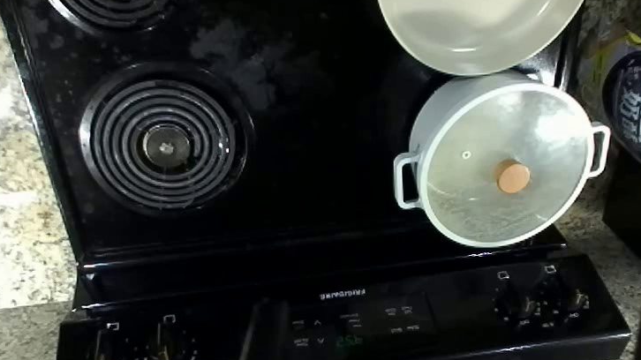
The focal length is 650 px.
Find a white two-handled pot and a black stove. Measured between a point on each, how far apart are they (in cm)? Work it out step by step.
White two-handled pot: at (508, 146), depth ≈ 86.4 cm
Black stove: at (225, 86), depth ≈ 83.0 cm
Difference across the image ≈ 37.7 cm
Depth difference = 86.4 − 83.0 = 3.4 cm
Total distance = √(difference across the image² + depth difference²) = √(37.7² + 3.4²) = 37.9 cm
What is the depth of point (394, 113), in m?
0.893
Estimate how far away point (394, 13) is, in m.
0.779
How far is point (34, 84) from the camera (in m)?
0.786
